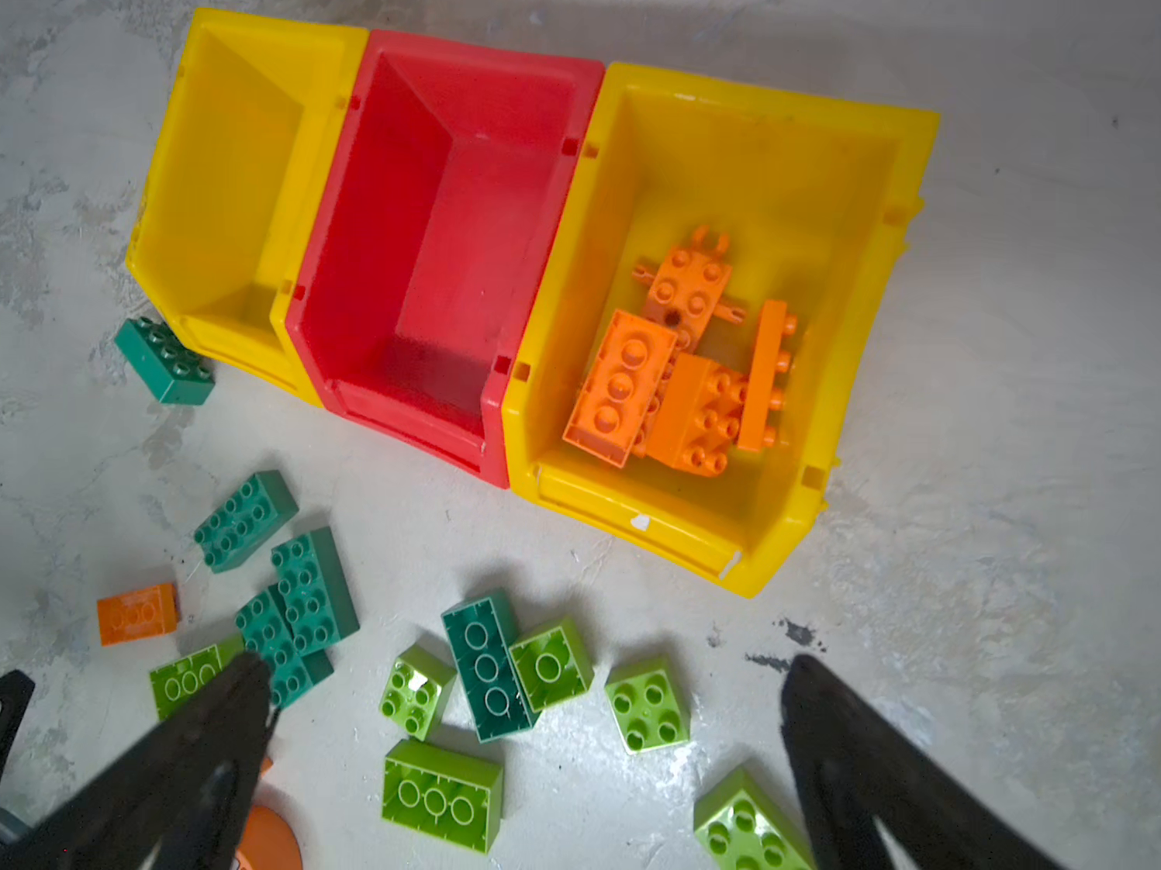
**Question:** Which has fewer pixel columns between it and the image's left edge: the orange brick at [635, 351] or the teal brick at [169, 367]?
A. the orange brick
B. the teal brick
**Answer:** B.

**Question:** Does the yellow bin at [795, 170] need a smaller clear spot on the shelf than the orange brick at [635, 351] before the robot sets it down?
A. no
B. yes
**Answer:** A.

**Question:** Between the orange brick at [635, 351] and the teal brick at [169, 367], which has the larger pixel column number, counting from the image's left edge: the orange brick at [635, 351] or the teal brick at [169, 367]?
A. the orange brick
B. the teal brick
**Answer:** A.

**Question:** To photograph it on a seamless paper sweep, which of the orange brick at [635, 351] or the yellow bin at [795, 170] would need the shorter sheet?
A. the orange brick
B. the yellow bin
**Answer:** A.

